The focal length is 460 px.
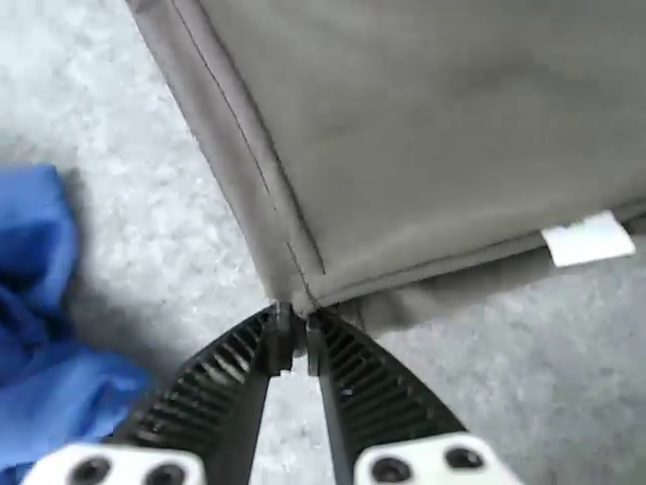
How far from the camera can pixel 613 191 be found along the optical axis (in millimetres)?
122

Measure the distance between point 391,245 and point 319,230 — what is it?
0.02 meters

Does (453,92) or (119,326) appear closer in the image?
(453,92)

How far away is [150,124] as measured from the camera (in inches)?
5.93

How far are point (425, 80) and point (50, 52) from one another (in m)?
0.12

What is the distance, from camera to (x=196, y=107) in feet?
0.46

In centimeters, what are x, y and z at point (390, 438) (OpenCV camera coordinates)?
(1.4, 3.5, 8.1)

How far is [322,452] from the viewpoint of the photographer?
162mm

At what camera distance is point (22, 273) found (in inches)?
6.11

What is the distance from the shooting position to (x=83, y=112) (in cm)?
15.3

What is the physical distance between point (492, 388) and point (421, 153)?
0.08 meters

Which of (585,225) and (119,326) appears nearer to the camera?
(585,225)

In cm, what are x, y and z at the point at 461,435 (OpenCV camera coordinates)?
(2.5, 3.4, 7.9)

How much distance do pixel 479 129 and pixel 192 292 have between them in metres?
0.10

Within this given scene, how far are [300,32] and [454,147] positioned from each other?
0.187ft

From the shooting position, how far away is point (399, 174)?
0.437 ft

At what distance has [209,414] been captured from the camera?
8.7 cm

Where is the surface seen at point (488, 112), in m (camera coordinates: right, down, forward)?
(0.049, -0.035, 0.129)

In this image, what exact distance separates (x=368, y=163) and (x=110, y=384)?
0.10 metres

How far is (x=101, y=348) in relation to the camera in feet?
0.55

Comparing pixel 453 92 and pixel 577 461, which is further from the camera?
pixel 577 461
